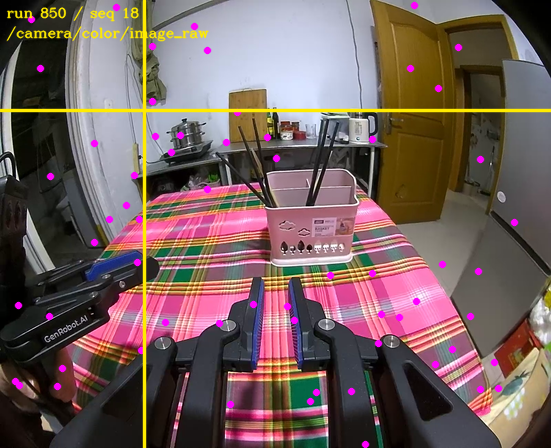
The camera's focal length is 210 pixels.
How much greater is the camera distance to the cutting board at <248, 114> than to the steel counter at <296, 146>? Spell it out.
twenty-six centimetres
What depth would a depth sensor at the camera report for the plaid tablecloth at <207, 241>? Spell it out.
forty-six centimetres
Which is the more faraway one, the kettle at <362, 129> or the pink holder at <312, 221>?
the kettle
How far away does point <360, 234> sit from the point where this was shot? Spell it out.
forty-three centimetres
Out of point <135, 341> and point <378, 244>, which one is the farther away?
point <378, 244>
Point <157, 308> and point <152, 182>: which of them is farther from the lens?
point <152, 182>
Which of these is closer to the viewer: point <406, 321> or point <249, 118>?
point <406, 321>
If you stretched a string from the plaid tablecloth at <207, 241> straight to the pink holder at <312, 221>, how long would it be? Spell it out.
twenty-five centimetres
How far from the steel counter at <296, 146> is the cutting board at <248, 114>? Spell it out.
sixty centimetres
